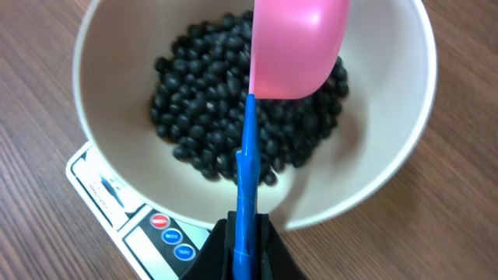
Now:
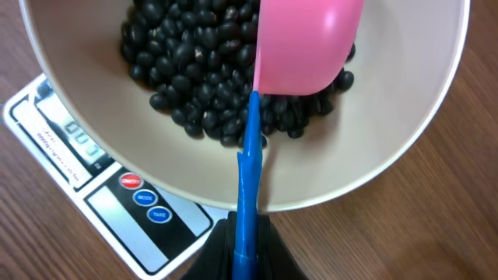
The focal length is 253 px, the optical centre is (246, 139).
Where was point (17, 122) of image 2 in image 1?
[75, 176]
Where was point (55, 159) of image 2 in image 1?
[101, 204]
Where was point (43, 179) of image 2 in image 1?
[93, 222]
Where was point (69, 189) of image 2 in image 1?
[111, 230]
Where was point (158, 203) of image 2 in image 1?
[183, 241]
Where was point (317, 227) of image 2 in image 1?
[347, 264]
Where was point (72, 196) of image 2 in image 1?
[113, 236]
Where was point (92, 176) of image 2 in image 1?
[128, 218]
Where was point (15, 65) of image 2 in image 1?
[77, 131]
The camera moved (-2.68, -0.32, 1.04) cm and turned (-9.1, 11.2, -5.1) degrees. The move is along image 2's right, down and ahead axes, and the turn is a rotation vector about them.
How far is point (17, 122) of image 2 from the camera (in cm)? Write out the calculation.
Same point in image 1: (75, 176)
Lens distortion: small
Without the rotation = (75, 176) rotated by (9.1, -11.2, 5.1) degrees = (-9, 118)
Shift in x = -9 - 17 = -26 px
Pixels from centre = -9 - 246 = -255 px
Depth = (focal length · move right - pixels from centre · move ahead) / shift = (253 · (-2.68) - (-255) · 1.04) / (-26) = (-678.04 - (-265.2)) / (-26) = -412.84 / (-26) = 15.9 cm
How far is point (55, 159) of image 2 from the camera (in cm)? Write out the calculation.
Same point in image 1: (101, 204)
Lens distortion: small
Without the rotation = (101, 204) rotated by (9.1, -11.2, 5.1) degrees = (27, 152)
Shift in x = 27 - 55 = -28 px
Pixels from centre = 27 - 246 = -219 px
Depth = (focal length · move right - pixels from centre · move ahead) / shift = (253 · (-2.68) - (-219) · 1.04) / (-28) = (-678.04 - (-227.76)) / (-28) = -450.28 / (-28) = 16.1 cm
